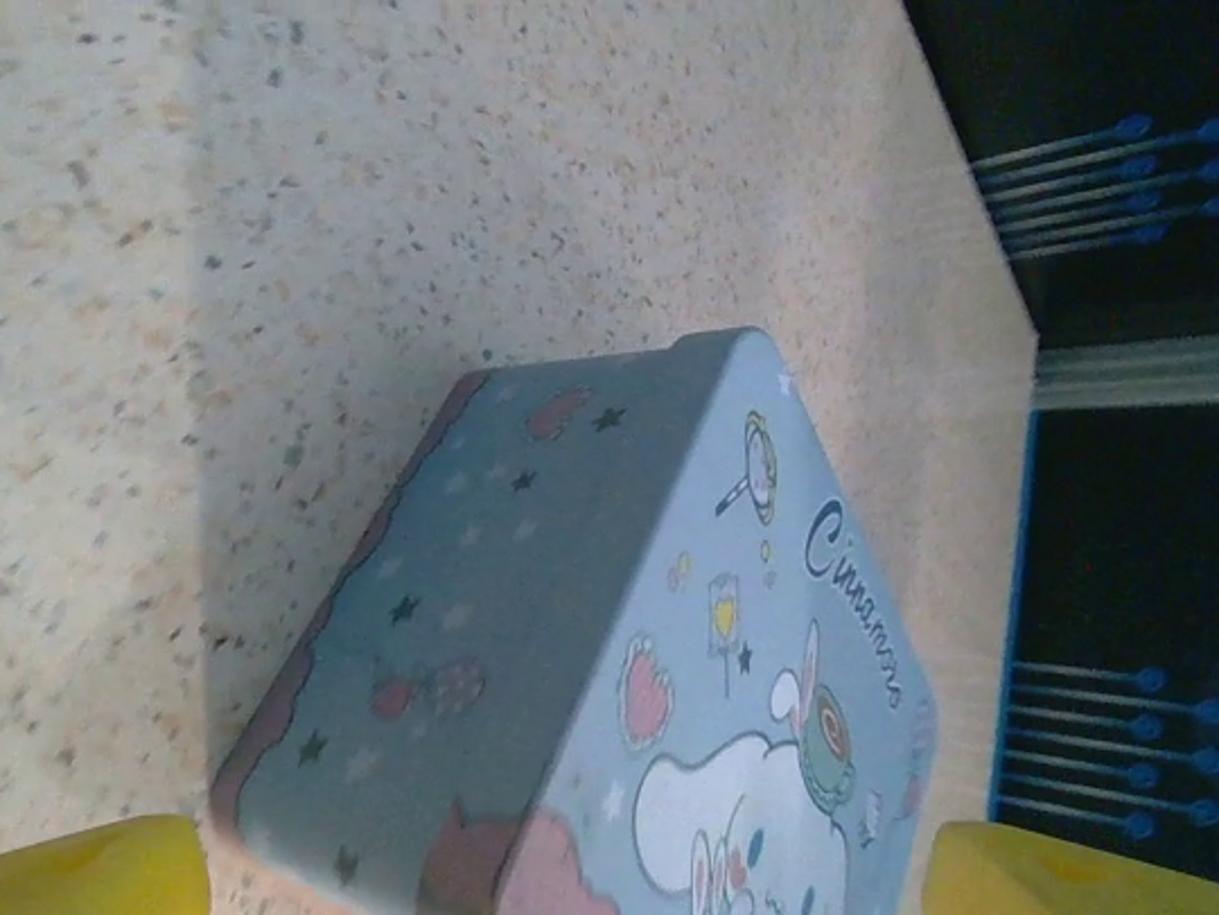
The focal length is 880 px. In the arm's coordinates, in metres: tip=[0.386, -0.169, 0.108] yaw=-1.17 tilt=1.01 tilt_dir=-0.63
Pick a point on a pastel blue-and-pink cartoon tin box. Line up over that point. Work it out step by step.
Pastel blue-and-pink cartoon tin box: at (597, 676)
Spot straight below the gripper: (118, 730)
Offset right in the picture ≈ 0.035 m
Offset up in the picture ≈ 0.013 m
Picture right, in the arm's axes = (cos(yaw), sin(yaw)) = (cos(-1.17), sin(-1.17)) = (0.390, -0.921)
Picture up, in the arm's axes = (-sin(yaw), cos(yaw)) = (0.921, 0.390)
Move = offset right × picture right + offset up × picture up = 0.035 × (0.390, -0.921) + 0.013 × (0.921, 0.390) = (0.026, -0.027) m
Target = tip + move = (0.386, -0.169) + (0.026, -0.027) = (0.412, -0.196) m
Distance to move = √(0.026² + (-0.027)²) = 0.037 m
Lined up to begin with (within 0.02 m)? 0.037 ≥ 0.02, so no
